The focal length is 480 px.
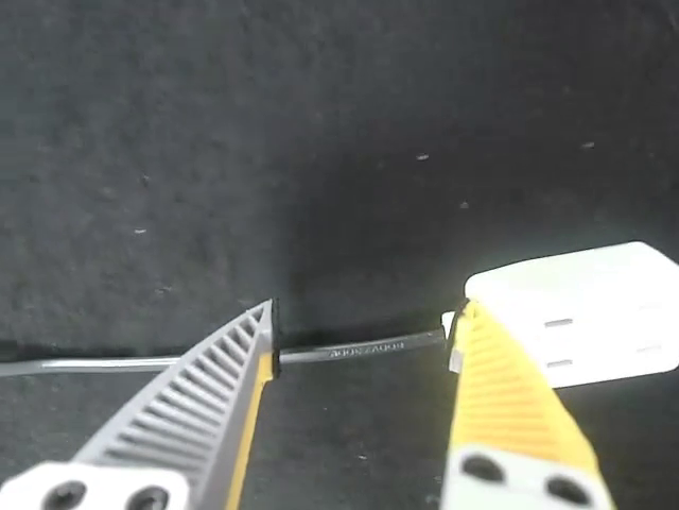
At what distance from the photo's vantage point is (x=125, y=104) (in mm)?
115

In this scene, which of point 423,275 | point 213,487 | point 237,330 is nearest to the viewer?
point 213,487

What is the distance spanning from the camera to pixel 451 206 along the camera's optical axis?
125 mm

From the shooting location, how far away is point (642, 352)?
0.113m

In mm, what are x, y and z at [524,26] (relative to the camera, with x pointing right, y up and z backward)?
(45, 51, -112)

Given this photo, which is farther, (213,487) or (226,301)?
(226,301)

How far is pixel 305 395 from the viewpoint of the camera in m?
0.142

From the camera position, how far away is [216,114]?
4.56 inches

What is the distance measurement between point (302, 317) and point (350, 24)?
0.245ft

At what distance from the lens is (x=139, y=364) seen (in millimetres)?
137

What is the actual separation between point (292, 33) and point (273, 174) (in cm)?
3.3

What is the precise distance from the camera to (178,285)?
5.10 inches

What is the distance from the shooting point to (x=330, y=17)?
0.361 feet

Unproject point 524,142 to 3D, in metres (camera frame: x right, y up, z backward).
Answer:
(0.049, 0.026, -0.120)

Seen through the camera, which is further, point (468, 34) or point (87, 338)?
point (87, 338)

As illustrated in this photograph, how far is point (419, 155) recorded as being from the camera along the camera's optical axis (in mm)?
120

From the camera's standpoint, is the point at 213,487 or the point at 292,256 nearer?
the point at 213,487

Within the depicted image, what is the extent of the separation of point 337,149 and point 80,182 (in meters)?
0.064

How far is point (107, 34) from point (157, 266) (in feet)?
0.184

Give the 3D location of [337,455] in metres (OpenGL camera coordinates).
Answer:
(0.003, -0.064, -0.150)

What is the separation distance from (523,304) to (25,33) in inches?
5.13

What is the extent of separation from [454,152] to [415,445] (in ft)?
0.296

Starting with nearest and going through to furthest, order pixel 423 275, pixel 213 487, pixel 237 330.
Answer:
pixel 213 487 → pixel 237 330 → pixel 423 275
